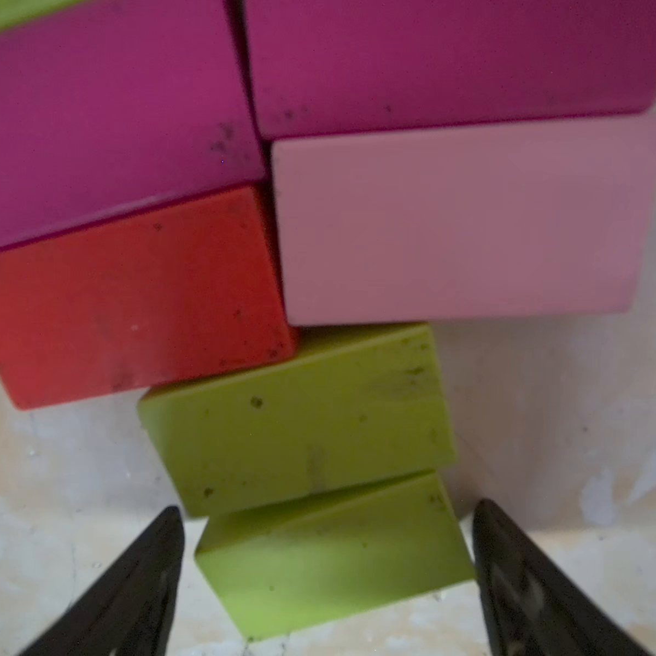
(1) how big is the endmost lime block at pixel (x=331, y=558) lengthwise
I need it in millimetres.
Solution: about 59 millimetres
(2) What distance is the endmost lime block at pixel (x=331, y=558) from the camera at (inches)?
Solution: about 3.3 inches
